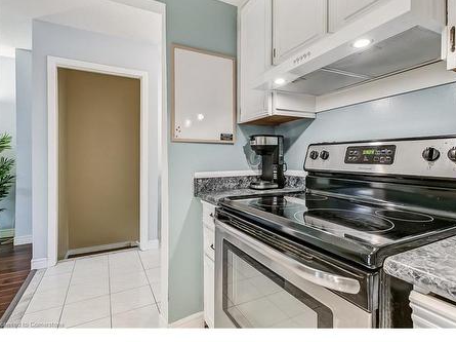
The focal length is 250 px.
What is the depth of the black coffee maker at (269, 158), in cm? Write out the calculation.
Edge pixels: (267, 134), (267, 189)
Actual size ≈ 38.6 cm
Apparent size = 189 - 134 = 55 px
Depth = focal length · actual size / apparent size = 250 · 38.6 / 55 = 175.5 cm
